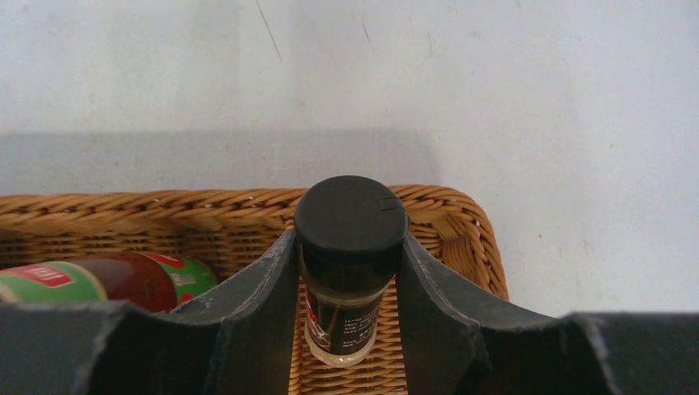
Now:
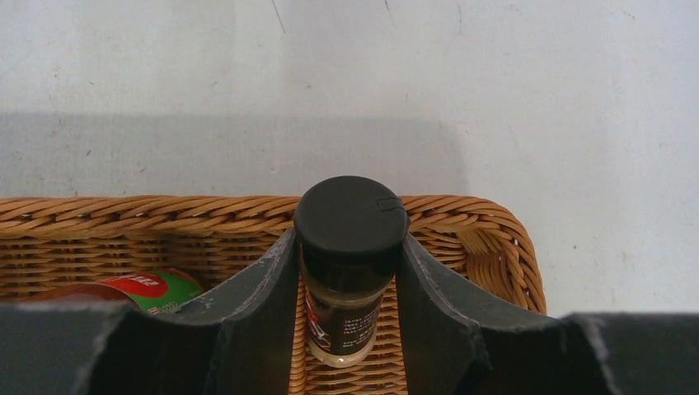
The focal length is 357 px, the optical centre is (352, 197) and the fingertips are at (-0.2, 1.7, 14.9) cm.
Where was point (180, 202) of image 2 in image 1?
[194, 194]
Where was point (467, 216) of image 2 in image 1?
[434, 201]
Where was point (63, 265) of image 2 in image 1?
[94, 257]
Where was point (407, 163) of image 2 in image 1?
[388, 166]
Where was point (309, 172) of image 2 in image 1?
[303, 176]
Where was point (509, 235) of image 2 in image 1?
[470, 217]
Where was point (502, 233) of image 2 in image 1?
[464, 215]
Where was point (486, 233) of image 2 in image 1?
[452, 216]
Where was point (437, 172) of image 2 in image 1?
[415, 173]
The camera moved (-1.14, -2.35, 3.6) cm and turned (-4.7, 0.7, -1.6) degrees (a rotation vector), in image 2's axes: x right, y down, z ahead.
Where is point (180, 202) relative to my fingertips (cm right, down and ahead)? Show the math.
Same point in image 1: (194, 194)
Lens distortion: small
Corrected for the turn = (194, 194) rotated by (4.7, -0.7, 1.6) degrees = (189, 160)
Shift in y = 160 - 202 = -42 px
Pixels from centre = 160 - 197 = -37 px
Depth = (focal length * move down - pixels from centre * move ahead) / shift = (357 * (-2.35) - (-37) * 3.6) / (-42) = (-838.95 - (-133.2)) / (-42) = -705.75 / (-42) = 16.8 cm
Right of the camera = (x - centre x) * depth / focal length = (180 - 352) * 16.8 / 357 = -8.1 cm
Down from the camera = (y - centre y) * depth / focal length = (202 - 197) * 16.8 / 357 = 0.2 cm
From the fingertips = (right, down, depth) - fingertips = (-8.1, 0.2, 16.8) - (-0.2, 1.7, 14.9) = (-7.9, -1.5, 1.9) cm
Would closing now pinch that exact spot? no
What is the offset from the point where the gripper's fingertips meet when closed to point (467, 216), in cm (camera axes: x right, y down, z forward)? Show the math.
Same point in image 1: (434, 201)
Lens distortion: small
Corrected for the turn = (434, 201) rotated by (4.7, -0.7, 1.6) degrees = (430, 174)
Shift in y = 174 - 216 = -42 px
Pixels from centre = 174 - 197 = -23 px
Depth = (focal length * move down - pixels from centre * move ahead) / shift = (357 * (-2.35) - (-23) * 3.6) / (-42) = (-838.95 - (-82.8)) / (-42) = -756.15 / (-42) = 18.0 cm
Right of the camera = (x - centre x) * depth / focal length = (467 - 352) * 18.0 / 357 = 5.8 cm
Down from the camera = (y - centre y) * depth / focal length = (216 - 197) * 18.0 / 357 = 1.0 cm
From the fingertips = (right, down, depth) - fingertips = (5.8, 1.0, 18.0) - (-0.2, 1.7, 14.9) = (6.0, -0.7, 3.1) cm
Would closing now pinch that exact spot? no
